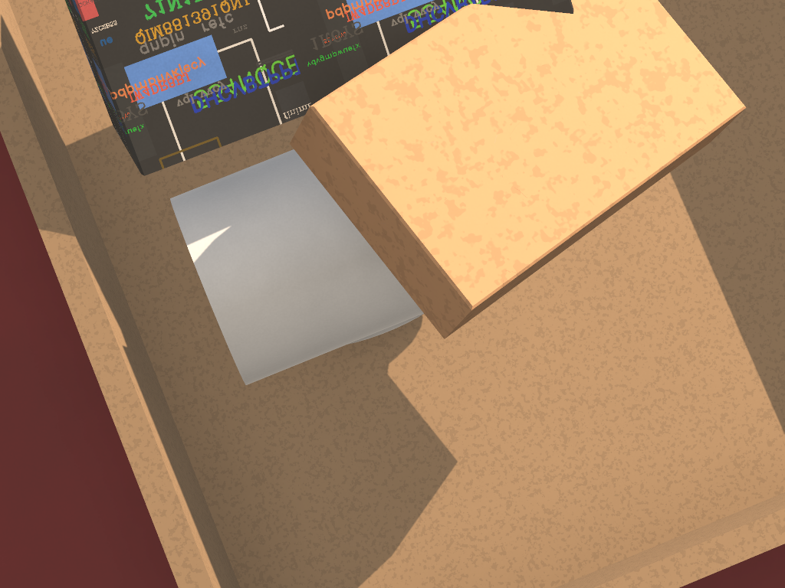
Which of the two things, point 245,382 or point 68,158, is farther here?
point 68,158

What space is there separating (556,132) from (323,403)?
17.1cm

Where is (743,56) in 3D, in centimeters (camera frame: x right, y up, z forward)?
(14.0, 9.5, 77.3)

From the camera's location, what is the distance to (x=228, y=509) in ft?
2.45

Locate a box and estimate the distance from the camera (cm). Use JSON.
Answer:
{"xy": [509, 141], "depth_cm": 62.9}

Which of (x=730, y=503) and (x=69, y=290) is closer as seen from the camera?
(x=69, y=290)

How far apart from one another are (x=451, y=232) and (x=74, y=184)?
0.18 metres

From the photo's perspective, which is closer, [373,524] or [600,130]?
[600,130]

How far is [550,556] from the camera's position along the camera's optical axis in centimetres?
74.4

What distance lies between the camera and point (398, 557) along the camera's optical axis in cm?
74.4

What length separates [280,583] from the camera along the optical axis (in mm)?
742

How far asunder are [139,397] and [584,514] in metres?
0.20

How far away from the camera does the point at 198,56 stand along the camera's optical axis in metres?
0.63

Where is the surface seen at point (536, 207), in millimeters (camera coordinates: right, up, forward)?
(46, 28, 624)

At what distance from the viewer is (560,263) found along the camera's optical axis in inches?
29.94

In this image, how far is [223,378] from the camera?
2.471 ft

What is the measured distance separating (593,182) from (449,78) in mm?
58

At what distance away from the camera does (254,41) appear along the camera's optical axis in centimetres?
62.9
